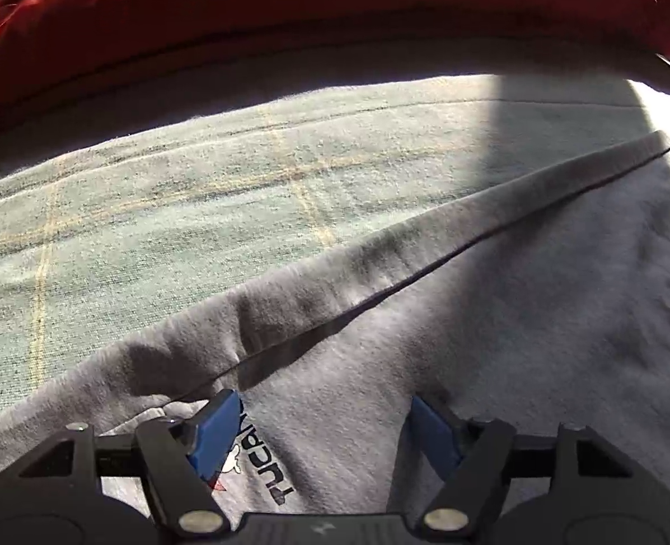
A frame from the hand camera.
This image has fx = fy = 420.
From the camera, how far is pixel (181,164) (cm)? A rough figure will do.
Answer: approximately 24 cm
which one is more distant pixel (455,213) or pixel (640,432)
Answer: pixel (455,213)
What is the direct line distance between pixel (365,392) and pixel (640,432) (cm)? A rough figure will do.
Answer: approximately 12 cm
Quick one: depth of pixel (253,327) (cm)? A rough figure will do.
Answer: approximately 16 cm
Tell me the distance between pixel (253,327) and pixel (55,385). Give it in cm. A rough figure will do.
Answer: approximately 8 cm
